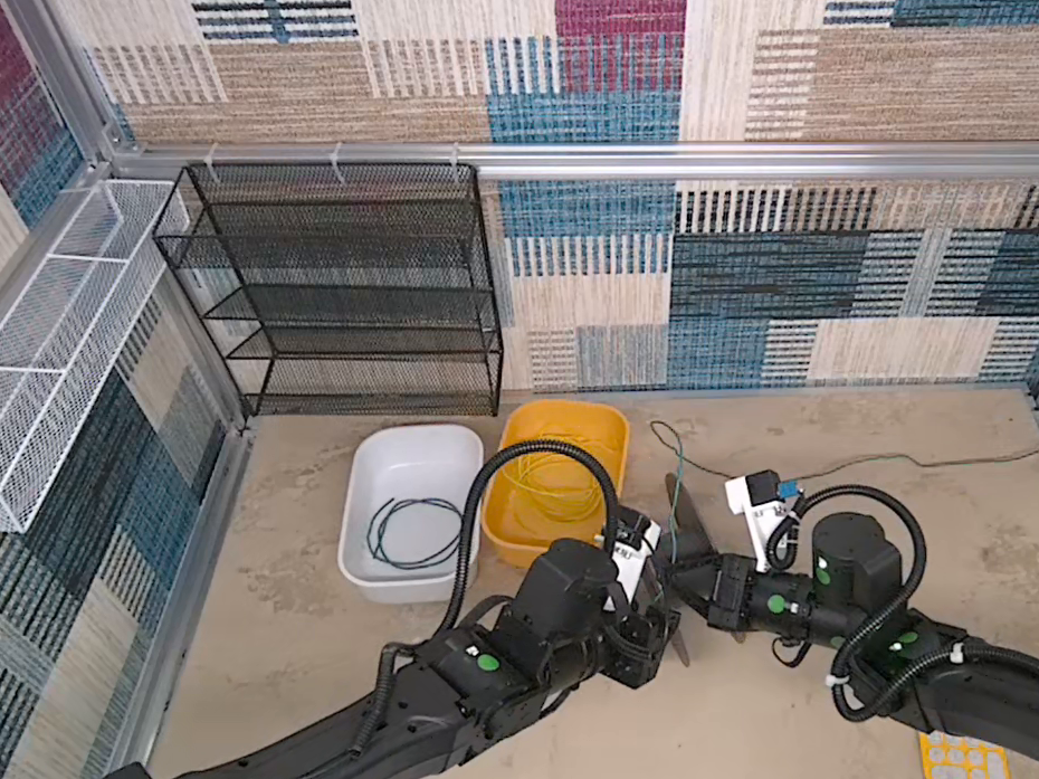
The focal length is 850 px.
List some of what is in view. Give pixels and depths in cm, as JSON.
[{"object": "black wire shelf rack", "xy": [330, 286], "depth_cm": 112.3}]
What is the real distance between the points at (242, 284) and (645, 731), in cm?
74.6
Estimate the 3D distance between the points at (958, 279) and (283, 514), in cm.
95.7
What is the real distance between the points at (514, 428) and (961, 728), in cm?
68.6
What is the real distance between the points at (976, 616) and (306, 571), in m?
0.813
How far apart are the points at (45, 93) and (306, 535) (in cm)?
55.1
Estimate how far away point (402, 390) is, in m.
1.253
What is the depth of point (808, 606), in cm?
72.7
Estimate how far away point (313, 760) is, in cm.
48.9
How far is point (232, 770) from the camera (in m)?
0.470
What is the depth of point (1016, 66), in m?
0.925
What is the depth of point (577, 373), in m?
1.250
